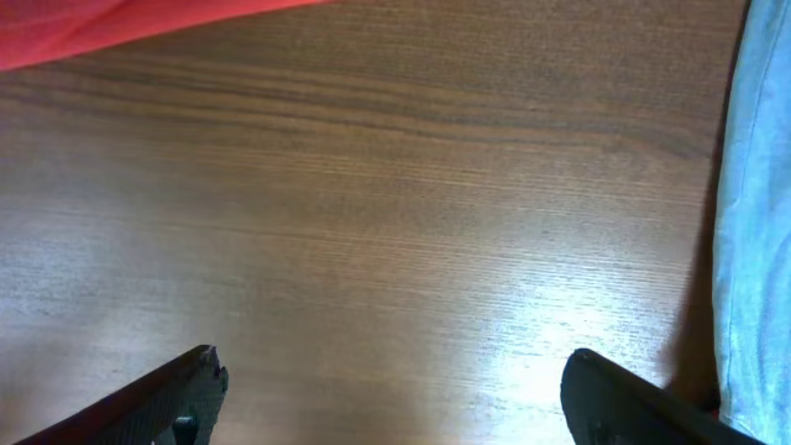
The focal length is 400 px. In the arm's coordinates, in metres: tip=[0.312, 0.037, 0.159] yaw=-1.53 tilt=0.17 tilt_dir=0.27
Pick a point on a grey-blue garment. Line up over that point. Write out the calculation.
Grey-blue garment: at (754, 199)
Going straight down, the gripper lands at: (403, 206)
Offset right in the image ≈ 0.207 m
Offset up in the image ≈ 0.012 m
Image right, in the arm's axes = (cos(yaw), sin(yaw)) = (cos(-1.53), sin(-1.53)) = (0.041, -0.999)
Image up, in the arm's axes = (-sin(yaw), cos(yaw)) = (0.999, 0.041)
Move = offset right · image right + offset up · image up = 0.207 · (0.041, -0.999) + 0.012 · (0.999, 0.041) = (0.020, -0.206) m
Target = tip + move = (0.312, 0.037) + (0.020, -0.206) = (0.332, -0.169) m
Distance to move = √(0.020² + (-0.206)²) = 0.207 m
Already lined up (within 0.02 m)? 0.207 ≥ 0.02, so no
